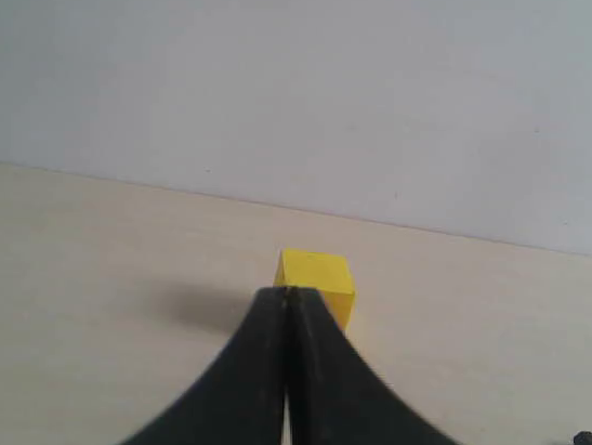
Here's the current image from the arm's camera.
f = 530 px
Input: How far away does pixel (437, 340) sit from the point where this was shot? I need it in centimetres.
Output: Pixel (437, 340) sits about 50.2 cm away.
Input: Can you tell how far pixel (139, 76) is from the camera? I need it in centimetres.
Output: I'd estimate 60.5 cm.
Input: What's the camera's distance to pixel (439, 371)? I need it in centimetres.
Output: Approximately 46.2 cm.
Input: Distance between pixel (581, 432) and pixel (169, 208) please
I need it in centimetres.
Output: The distance is about 46.3 cm.
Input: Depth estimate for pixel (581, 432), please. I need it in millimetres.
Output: I'd estimate 425 mm.
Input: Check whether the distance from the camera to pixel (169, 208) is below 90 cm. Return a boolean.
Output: true
